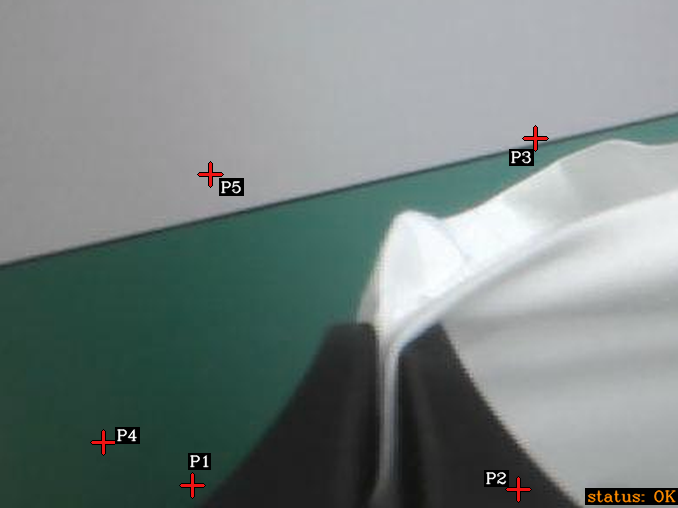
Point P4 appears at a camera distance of 32.8 cm.
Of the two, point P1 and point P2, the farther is point P1.
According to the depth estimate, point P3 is 38.4 cm from the camera.
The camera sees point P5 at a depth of 38.4 cm.
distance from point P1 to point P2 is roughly 25.4 cm
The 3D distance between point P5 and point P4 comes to 12.0 cm.
